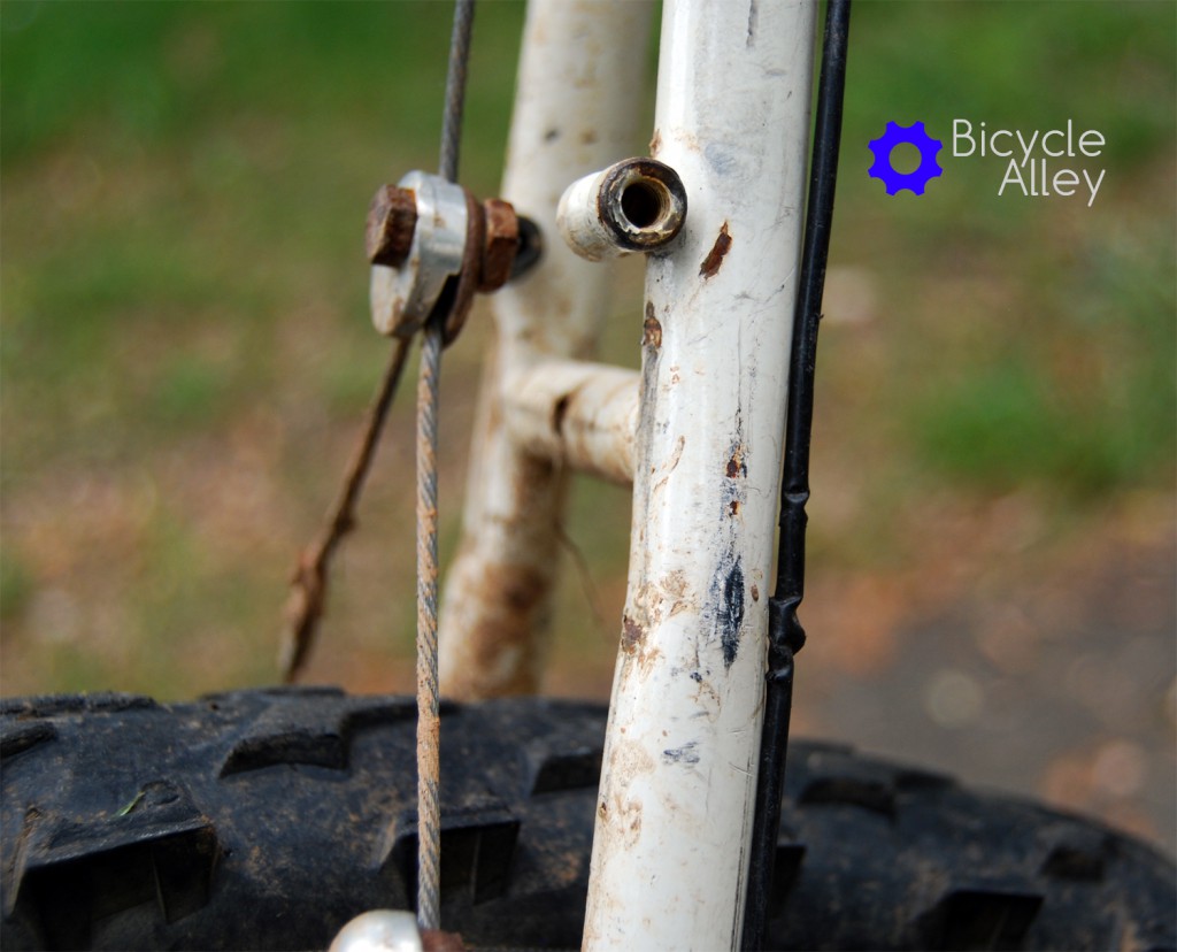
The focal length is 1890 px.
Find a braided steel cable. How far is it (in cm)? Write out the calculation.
Location: (427, 631)
Edge pixels: (427, 928), (431, 320)
Size in pixels = sqrt((431 - 427)^2 + (928 - 320)^2) = 608 px
Actual size: about 5.6 cm
Distance = focal length * actual size / size in pixels = 1890 * 5.6 / 608 = 17.4 cm
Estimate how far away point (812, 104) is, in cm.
16.9
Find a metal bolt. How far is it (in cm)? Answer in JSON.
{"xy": [390, 224], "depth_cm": 19.1}
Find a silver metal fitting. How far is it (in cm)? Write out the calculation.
Location: (422, 256)
Edge pixels: (392, 335), (449, 182)
Size in pixels = sqrt((449 - 392)^2 + (335 - 182)^2) = 163 px
Actual size: about 1.7 cm
Distance = focal length * actual size / size in pixels = 1890 * 1.7 / 163 = 19.7 cm
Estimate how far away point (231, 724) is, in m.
0.186
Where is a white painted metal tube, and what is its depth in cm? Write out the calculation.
Location: (576, 415)
Edge pixels: (507, 384), (632, 442)
Size in pixels = sqrt((632 - 507)^2 + (442 - 384)^2) = 138 px
Actual size: about 1.5 cm
Distance = focal length * actual size / size in pixels = 1890 * 1.5 / 138 = 20.5 cm
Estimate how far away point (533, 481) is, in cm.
24.2
